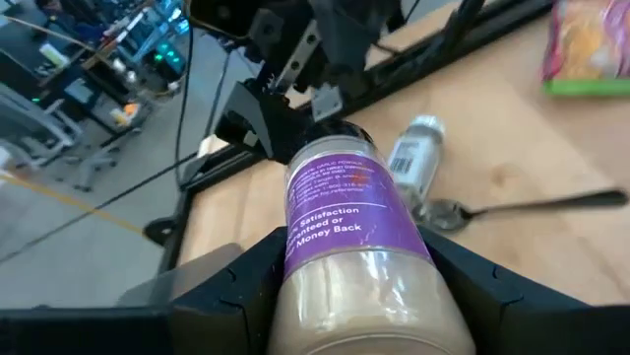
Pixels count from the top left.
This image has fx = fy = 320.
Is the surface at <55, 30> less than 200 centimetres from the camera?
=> no
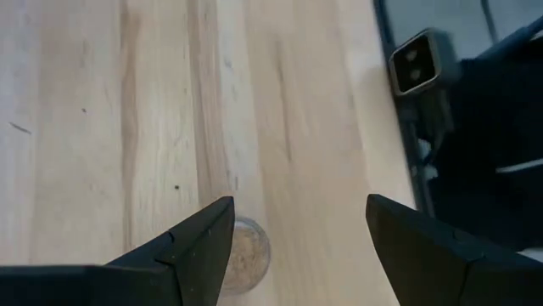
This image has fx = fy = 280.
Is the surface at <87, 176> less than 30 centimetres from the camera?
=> yes
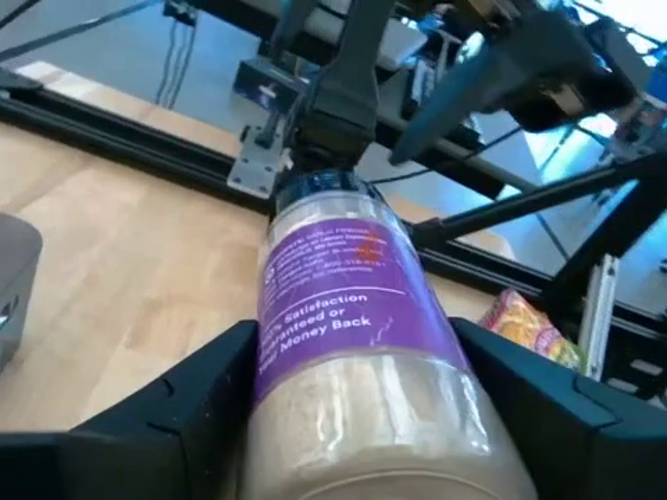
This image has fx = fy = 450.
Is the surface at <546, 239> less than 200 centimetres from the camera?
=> no
